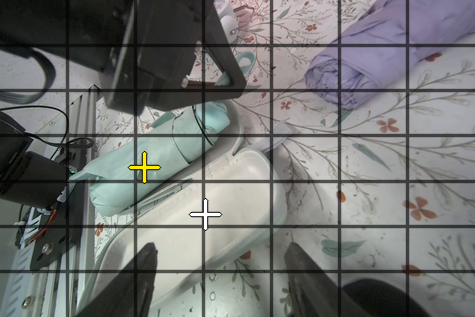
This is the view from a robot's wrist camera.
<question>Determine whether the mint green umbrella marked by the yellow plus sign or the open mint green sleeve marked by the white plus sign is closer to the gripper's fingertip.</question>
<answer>The open mint green sleeve.</answer>
